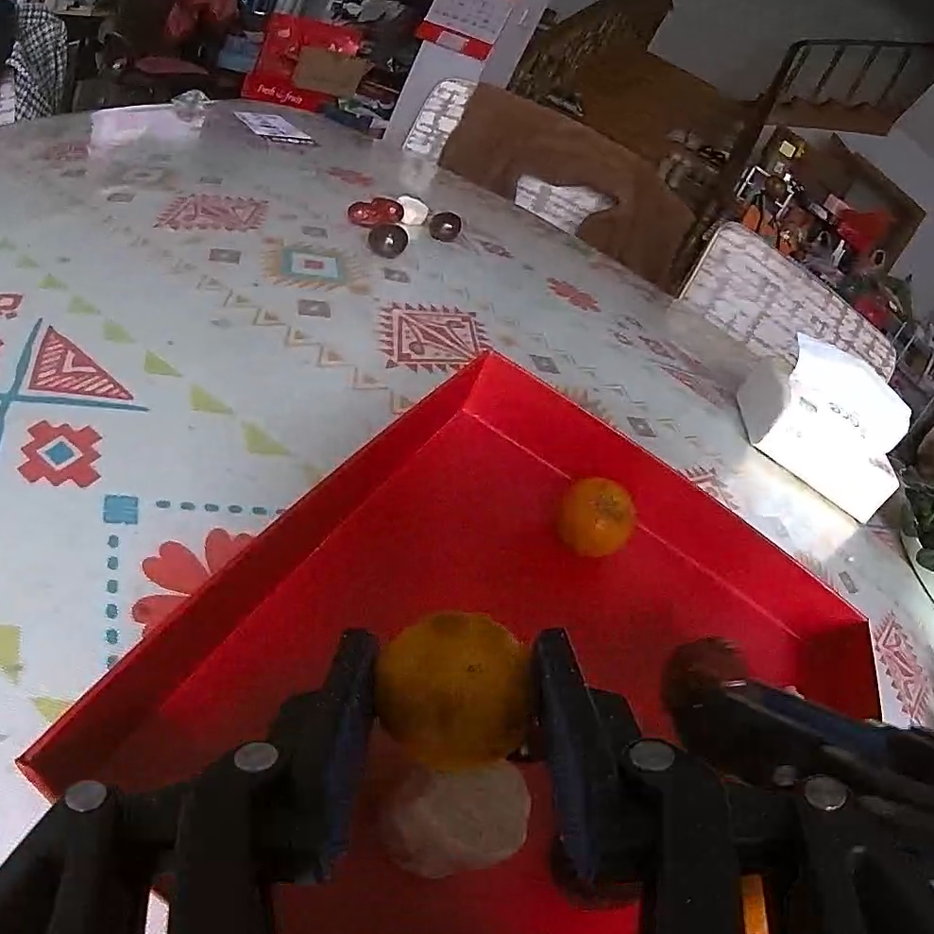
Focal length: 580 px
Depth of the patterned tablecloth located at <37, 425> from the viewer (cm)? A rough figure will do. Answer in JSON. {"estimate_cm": 17}
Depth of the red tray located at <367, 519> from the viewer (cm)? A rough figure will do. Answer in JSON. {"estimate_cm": 20}
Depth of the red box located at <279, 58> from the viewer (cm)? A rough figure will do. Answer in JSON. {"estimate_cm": 194}
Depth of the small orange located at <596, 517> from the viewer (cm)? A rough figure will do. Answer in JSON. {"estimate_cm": 21}
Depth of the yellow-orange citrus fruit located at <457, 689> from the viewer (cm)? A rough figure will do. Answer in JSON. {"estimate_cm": 10}
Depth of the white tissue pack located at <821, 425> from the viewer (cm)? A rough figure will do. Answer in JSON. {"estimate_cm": 37}
